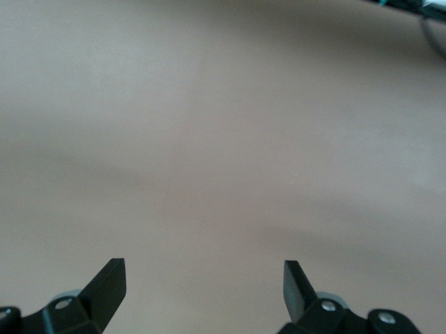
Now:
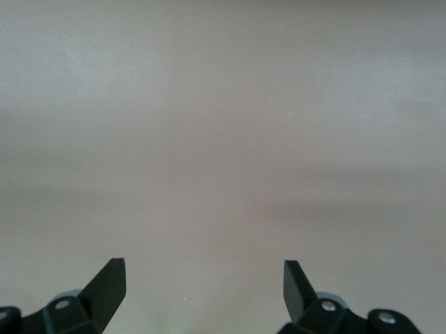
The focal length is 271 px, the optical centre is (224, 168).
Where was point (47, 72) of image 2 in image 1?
[66, 81]
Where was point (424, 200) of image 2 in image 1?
[418, 294]
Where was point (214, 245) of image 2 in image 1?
[191, 290]
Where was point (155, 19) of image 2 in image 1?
[183, 55]
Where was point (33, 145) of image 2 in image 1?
[35, 147]
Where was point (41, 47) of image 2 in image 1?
[67, 57]
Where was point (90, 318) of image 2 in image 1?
on the gripper
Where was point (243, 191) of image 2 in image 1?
[233, 242]
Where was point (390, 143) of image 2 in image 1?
[393, 228]
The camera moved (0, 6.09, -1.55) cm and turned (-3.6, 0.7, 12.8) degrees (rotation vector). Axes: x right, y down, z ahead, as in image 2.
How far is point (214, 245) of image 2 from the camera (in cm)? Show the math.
Same point in image 1: (191, 290)
Lens distortion: small
Corrected for the turn = (191, 290) rotated by (3.6, -0.7, -12.8) degrees = (214, 275)
Disparity in y = 275 - 245 = 30 px
Pixels from centre = 275 - 168 = 107 px
Depth = (focal length * move down - pixels from centre * move ahead) / disparity = (271 * 6.09 - 107 * (-1.55)) / 30 = (1650.39 - (-165.85)) / 30 = 1816.24 / 30 = 60.5 cm
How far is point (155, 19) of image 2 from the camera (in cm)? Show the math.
Same point in image 1: (183, 55)
Lens distortion: small
Corrected for the turn = (183, 55) rotated by (3.6, -0.7, -12.8) degrees = (152, 47)
Disparity in y = 47 - 19 = 28 px
Pixels from centre = 47 - 168 = -121 px
Depth = (focal length * move down - pixels from centre * move ahead) / disparity = (271 * 6.09 - (-121) * (-1.55)) / 28 = (1650.39 - 187.55) / 28 = 1462.84 / 28 = 52.2 cm
